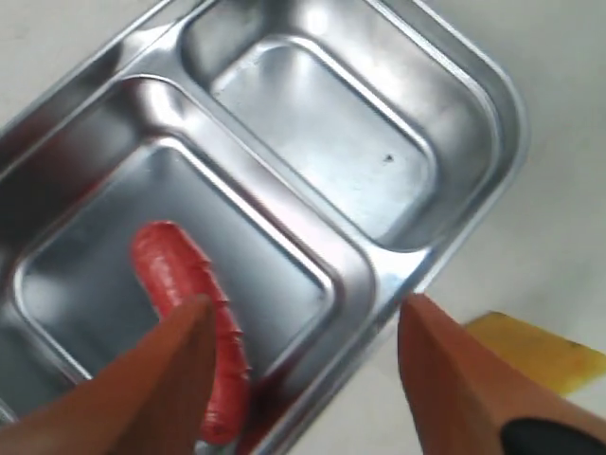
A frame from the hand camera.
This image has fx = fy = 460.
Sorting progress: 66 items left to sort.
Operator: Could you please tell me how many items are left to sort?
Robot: There are 66 items left to sort.
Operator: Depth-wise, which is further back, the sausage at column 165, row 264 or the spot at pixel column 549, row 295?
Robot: the spot at pixel column 549, row 295
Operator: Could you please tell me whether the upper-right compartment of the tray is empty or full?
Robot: The upper-right compartment is empty.
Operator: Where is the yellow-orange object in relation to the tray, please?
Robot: Next to the tray
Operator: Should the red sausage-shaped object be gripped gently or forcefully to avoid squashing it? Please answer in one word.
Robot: Gently
